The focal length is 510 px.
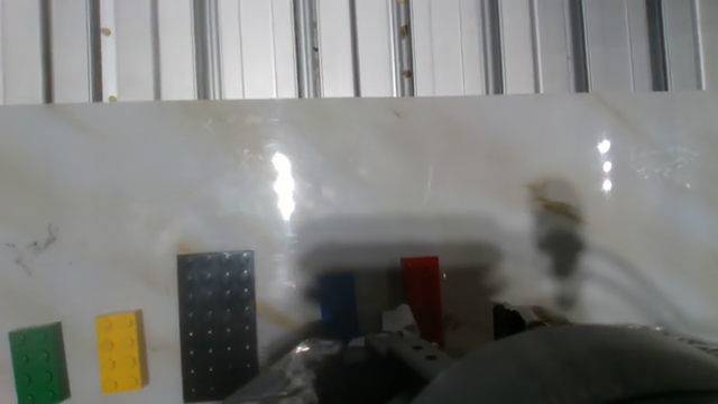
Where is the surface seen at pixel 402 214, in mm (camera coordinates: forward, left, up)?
(241, -17, -5)

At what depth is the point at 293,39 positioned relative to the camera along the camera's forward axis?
9.46 inches

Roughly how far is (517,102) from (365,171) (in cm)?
8.4

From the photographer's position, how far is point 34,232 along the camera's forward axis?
0.713ft

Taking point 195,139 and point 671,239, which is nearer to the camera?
point 195,139

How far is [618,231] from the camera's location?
256mm

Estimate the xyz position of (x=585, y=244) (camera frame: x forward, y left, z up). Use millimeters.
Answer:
(253, -108, -19)

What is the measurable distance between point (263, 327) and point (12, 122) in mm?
139

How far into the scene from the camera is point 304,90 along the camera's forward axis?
0.240 meters

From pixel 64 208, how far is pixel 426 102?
16.9cm

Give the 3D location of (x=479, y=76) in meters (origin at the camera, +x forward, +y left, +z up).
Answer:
(0.251, -0.056, 0.063)

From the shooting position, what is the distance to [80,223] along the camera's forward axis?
220 mm

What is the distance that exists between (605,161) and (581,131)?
19 millimetres

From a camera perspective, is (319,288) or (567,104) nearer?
(319,288)

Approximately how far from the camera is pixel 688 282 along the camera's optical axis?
26.0cm

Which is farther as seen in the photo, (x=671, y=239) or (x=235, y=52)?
(x=671, y=239)

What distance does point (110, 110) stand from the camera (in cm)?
22.5

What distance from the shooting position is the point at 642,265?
0.257 metres

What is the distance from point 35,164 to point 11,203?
0.019 m

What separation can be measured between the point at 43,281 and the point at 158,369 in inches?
2.43

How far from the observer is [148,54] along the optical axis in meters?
0.231
